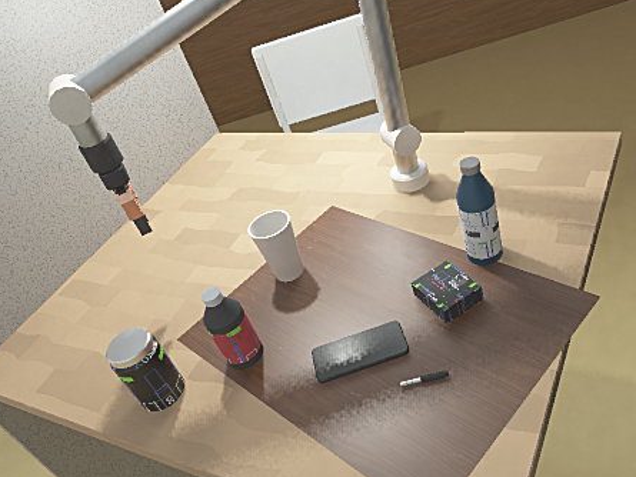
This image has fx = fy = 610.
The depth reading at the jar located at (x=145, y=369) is 35.3 inches.
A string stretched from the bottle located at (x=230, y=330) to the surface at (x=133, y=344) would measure 5.6 inches.
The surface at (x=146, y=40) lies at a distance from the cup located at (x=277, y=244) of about 14.9 inches.
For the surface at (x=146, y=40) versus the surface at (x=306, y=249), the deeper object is the surface at (x=306, y=249).
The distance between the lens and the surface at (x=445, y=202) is 45.1 inches.
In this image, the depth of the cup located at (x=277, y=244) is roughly 41.0 inches.
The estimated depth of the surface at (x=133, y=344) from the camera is 35.5 inches.
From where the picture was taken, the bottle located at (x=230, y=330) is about 36.1 inches away.
